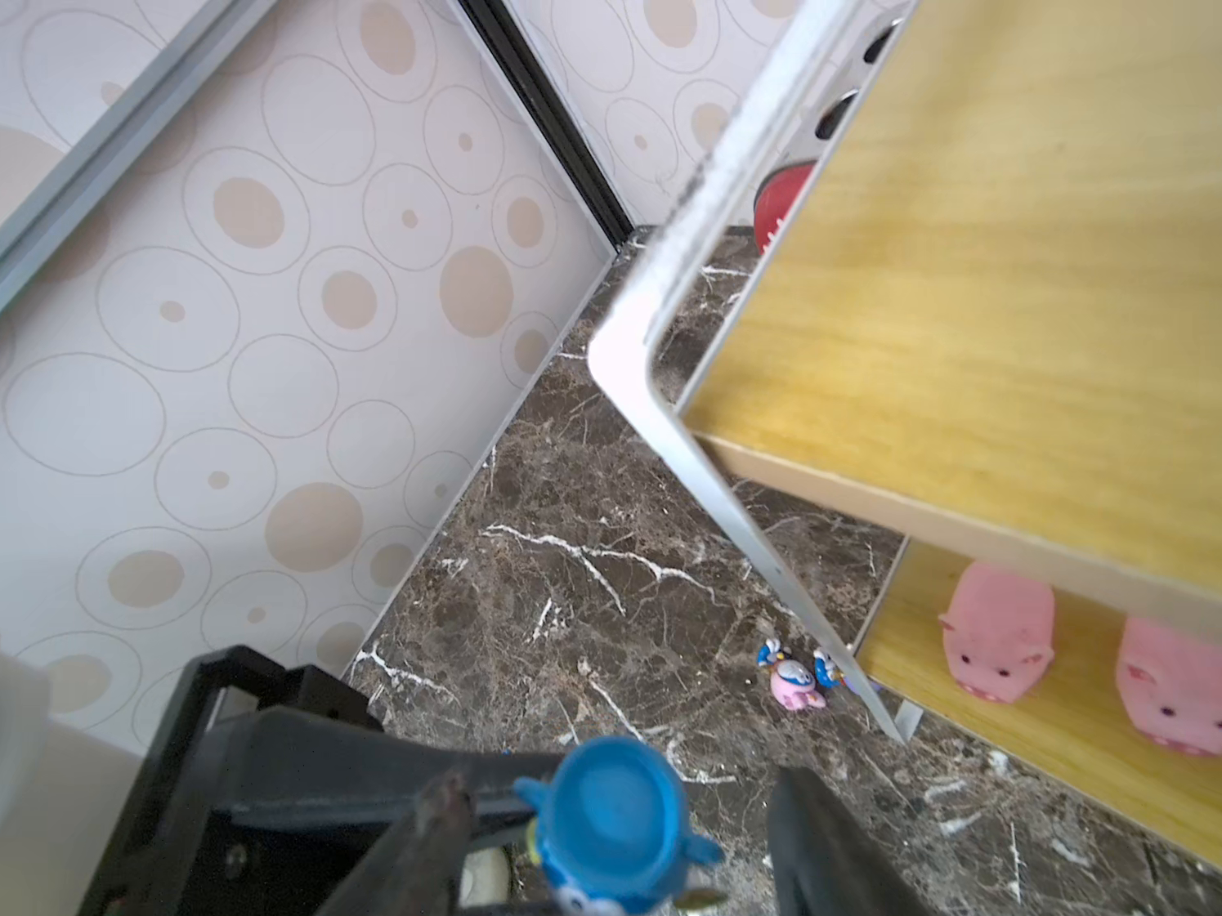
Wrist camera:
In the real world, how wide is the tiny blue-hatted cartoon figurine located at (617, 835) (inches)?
1.0
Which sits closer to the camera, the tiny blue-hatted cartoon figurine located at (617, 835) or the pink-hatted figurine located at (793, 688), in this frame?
tiny blue-hatted cartoon figurine
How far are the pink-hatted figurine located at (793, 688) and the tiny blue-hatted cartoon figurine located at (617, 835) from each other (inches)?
12.0
